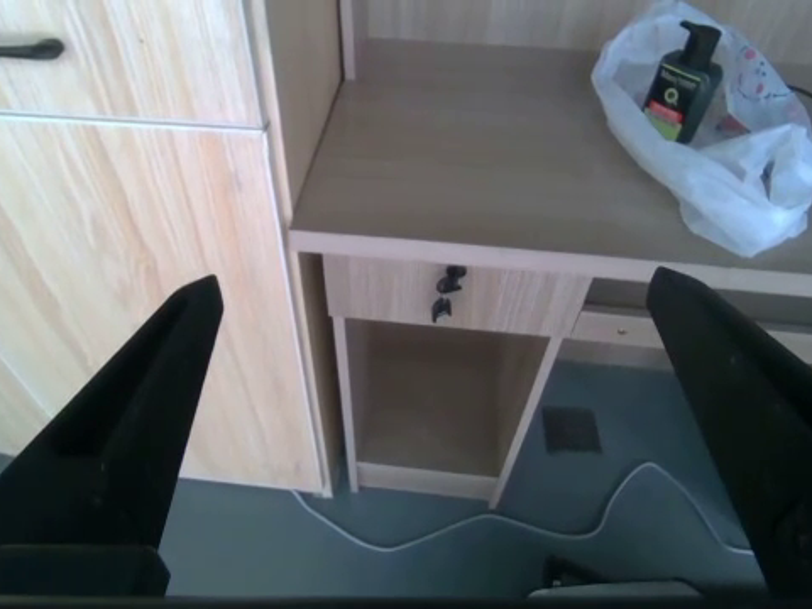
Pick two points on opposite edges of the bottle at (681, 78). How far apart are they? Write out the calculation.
Actual size ≈ 6.4 cm
Edges: (659, 68), (712, 93)
Apparent size = √((712 − 659)² + (93 − 68)²) = 59 px
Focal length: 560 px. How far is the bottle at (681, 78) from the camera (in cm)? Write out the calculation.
Depth = focal length × actual size ÷ apparent size = 560 × 6.4 ÷ 59 = 60.7 cm
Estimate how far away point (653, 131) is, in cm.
60.6
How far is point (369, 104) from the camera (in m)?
0.723
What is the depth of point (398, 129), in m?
0.687
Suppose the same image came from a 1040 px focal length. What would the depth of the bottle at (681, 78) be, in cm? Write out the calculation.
Depth = focal length × actual size ÷ apparent size = 1040 × 6.4 ÷ 59 = 112.8 cm
